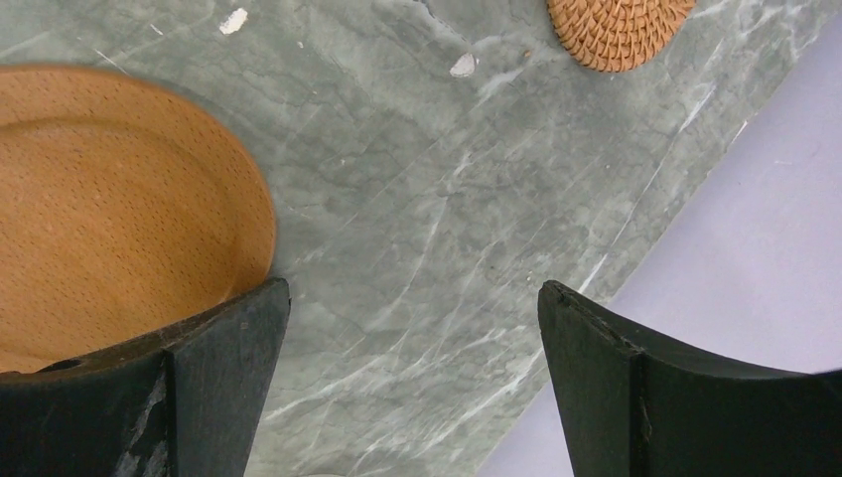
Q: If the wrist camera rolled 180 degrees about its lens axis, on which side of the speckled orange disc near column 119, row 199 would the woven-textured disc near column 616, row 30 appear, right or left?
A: Left.
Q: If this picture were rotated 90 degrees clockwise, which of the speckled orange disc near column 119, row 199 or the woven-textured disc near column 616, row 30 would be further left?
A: The speckled orange disc.
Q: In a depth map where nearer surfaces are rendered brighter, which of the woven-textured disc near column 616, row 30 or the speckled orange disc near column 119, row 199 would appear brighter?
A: The speckled orange disc.
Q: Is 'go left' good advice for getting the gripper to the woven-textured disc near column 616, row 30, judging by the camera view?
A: No.
